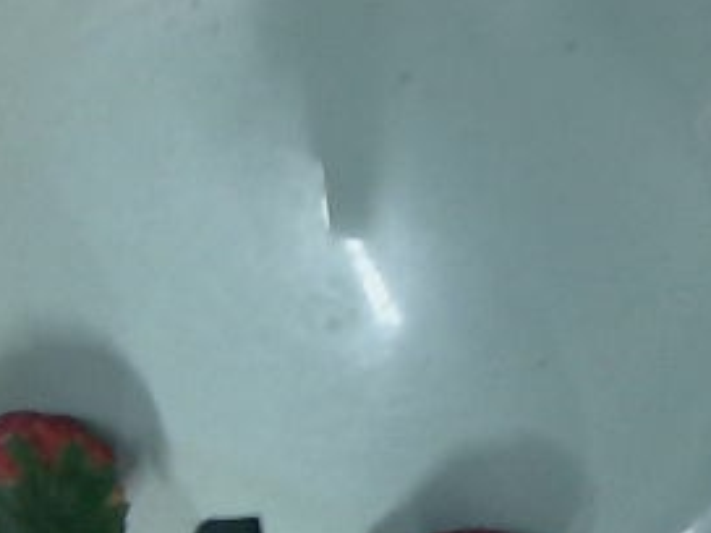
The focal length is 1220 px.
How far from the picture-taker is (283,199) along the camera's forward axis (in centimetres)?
17.8

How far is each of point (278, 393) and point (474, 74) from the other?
0.206ft

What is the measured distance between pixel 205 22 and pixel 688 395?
91mm

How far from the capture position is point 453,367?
190mm

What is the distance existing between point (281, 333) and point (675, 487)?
69 millimetres

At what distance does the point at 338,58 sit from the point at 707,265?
61mm

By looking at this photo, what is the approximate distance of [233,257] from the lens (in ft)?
0.605

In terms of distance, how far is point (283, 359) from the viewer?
193 millimetres

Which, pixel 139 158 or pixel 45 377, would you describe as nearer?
pixel 139 158

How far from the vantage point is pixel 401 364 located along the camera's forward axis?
0.191m

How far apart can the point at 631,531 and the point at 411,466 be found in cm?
3.9

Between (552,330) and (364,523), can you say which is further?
(364,523)

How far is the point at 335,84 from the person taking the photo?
168mm

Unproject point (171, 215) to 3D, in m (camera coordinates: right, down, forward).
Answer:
(-0.026, -0.007, 0.181)

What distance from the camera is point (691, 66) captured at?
6.18 inches

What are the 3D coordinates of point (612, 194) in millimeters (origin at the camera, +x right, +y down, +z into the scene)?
(36, -10, 171)

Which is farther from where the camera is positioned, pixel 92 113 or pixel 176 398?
pixel 176 398

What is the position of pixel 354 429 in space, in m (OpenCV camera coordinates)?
(0.000, 0.026, 0.199)

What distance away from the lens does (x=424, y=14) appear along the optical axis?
16.0 cm

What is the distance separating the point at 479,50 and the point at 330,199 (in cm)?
3.1

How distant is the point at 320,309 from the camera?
18.8cm
